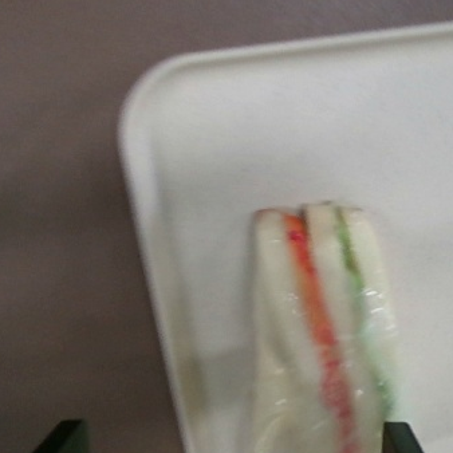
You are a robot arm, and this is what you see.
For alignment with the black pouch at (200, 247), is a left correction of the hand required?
Not in this picture.
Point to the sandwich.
(322, 378)
